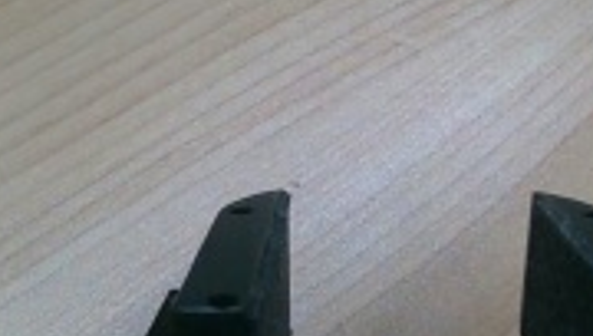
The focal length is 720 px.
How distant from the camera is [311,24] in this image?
16.8 centimetres

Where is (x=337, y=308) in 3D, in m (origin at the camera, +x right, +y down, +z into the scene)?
(0.008, 0.026, 0.131)

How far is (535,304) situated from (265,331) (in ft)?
0.13

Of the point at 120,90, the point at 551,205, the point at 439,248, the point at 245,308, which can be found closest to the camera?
the point at 245,308

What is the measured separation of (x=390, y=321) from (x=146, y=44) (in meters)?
0.08

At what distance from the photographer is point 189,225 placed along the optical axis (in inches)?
5.52

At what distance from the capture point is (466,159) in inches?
5.82

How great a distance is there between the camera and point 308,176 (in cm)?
14.6

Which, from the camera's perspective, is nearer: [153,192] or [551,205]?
[551,205]

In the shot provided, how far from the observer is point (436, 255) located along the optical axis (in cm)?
13.6

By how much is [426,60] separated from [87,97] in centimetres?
7.5

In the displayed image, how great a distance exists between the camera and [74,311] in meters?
0.13

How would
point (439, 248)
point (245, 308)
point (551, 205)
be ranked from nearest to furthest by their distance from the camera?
point (245, 308) < point (551, 205) < point (439, 248)

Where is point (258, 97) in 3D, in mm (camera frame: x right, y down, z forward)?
(-8, -15, 157)

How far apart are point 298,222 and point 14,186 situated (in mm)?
57

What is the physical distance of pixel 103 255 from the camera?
137 millimetres

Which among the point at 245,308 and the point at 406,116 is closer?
the point at 245,308

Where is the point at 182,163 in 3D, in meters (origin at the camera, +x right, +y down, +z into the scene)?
(-0.023, -0.001, 0.148)

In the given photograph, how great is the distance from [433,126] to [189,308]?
0.302 feet

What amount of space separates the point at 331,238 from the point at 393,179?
0.74 inches

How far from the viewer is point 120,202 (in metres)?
0.14

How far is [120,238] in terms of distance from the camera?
13.9 cm

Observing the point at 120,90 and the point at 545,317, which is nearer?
the point at 545,317
